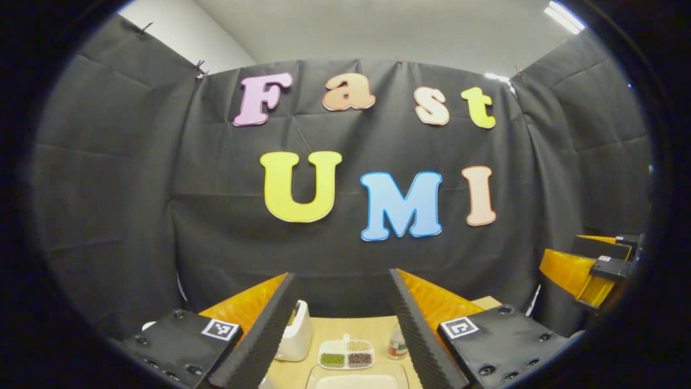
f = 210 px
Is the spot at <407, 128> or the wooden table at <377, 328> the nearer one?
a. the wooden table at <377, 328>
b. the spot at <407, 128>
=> a
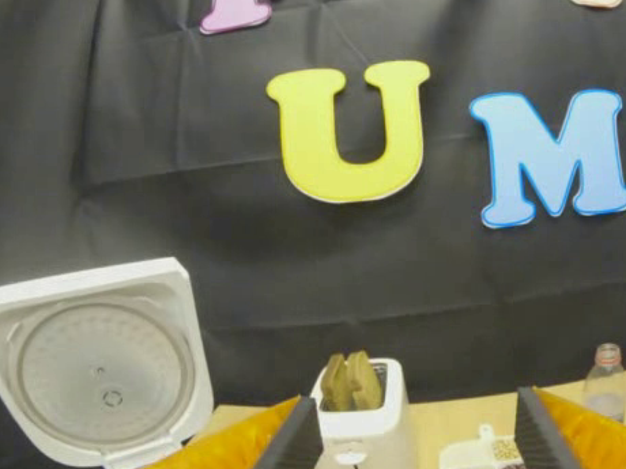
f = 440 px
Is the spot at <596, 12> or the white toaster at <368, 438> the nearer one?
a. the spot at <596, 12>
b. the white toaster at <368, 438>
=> b
